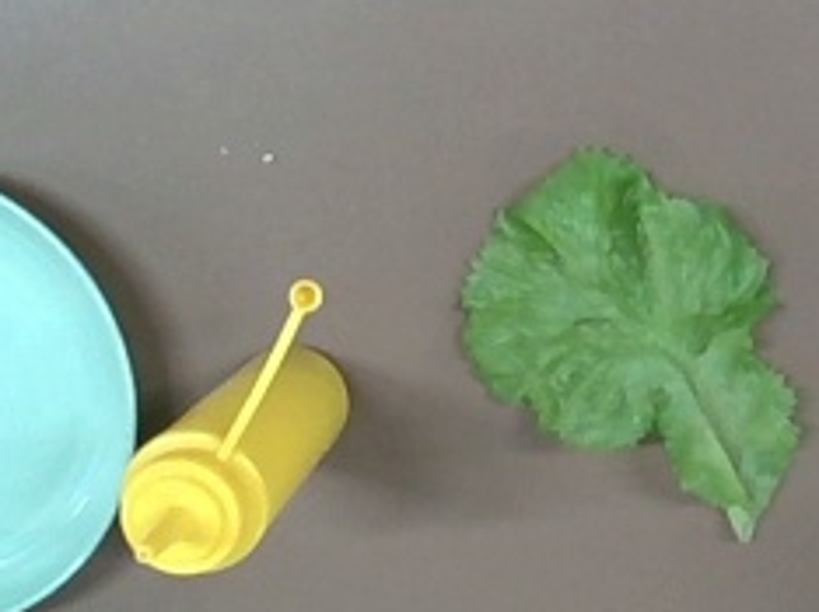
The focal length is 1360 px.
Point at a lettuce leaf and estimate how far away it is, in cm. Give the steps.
Location: (617, 295)
Edges: (491, 242), (795, 408)
Apparent size = √((795 - 491)² + (408 - 242)²) = 346 px
True size ≈ 14.1 cm
Depth = focal length × true size / apparent size = 1360 × 14.1 / 346 = 55.4 cm
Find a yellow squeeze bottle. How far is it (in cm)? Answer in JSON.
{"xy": [211, 480], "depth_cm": 41.3}
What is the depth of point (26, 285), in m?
0.551
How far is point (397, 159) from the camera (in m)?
0.547
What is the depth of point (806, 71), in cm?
53.7
